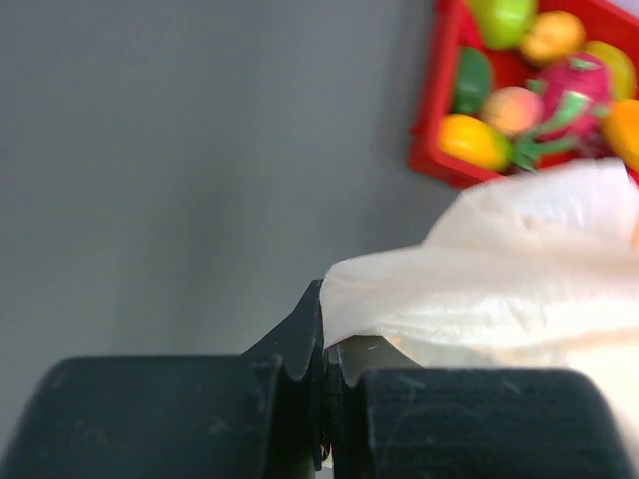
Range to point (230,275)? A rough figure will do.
40 centimeters

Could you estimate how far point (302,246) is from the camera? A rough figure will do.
42 centimeters

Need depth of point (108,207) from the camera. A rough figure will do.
37 centimeters

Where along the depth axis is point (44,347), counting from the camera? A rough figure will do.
34 centimeters

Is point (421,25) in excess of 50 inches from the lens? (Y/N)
N

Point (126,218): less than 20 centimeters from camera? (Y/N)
N

